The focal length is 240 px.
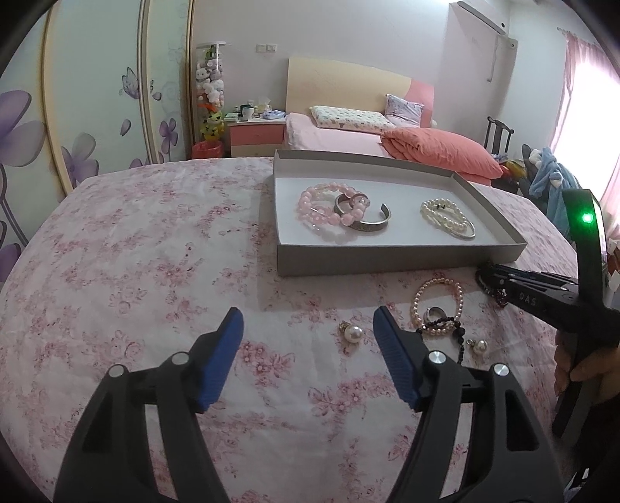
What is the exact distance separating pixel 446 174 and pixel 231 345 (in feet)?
1.455

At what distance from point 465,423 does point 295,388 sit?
0.420 ft

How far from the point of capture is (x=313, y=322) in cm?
16.9

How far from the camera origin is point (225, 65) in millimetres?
1521

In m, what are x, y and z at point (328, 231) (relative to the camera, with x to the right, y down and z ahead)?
(0.020, -0.021, 0.245)

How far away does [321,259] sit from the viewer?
18.7 centimetres

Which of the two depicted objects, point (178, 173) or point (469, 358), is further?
point (178, 173)

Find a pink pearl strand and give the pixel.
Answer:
(437, 301)

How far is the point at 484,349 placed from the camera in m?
0.145

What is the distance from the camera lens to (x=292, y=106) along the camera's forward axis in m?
1.861

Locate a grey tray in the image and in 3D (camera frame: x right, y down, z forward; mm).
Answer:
(388, 262), at (69, 9, 200)

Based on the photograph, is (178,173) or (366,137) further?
(366,137)

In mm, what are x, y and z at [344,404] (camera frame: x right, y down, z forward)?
(22, 95, 125)

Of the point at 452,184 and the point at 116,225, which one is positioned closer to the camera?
the point at 116,225

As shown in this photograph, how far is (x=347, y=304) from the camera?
7.23 inches

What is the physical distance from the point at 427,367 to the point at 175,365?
0.287 ft

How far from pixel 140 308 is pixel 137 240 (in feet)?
0.305

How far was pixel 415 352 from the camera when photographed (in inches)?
3.04

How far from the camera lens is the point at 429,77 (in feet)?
5.769
